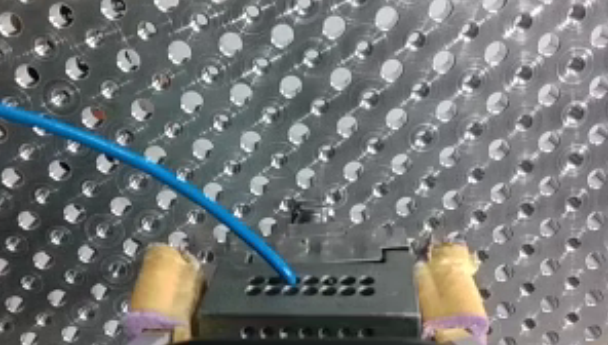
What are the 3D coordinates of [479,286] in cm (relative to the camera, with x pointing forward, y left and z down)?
(27.6, -7.8, 5.1)

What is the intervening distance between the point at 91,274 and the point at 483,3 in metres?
0.194

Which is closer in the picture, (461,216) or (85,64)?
(85,64)

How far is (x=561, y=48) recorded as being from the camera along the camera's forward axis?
0.773 feet

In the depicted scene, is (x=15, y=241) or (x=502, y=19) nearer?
(x=502, y=19)

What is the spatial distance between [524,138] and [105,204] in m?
0.172

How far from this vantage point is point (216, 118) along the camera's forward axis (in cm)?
24.2

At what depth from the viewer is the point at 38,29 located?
0.748ft

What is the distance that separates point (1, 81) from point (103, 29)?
4.6 centimetres

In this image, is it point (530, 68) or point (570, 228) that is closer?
point (530, 68)

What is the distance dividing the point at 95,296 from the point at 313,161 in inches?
4.51

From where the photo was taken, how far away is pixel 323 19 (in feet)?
0.748

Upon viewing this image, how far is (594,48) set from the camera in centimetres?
23.7

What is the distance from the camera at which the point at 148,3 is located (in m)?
0.225

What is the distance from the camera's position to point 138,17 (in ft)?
0.743

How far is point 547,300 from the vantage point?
0.280 m

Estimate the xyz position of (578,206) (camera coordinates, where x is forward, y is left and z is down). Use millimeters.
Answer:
(261, -115, 14)
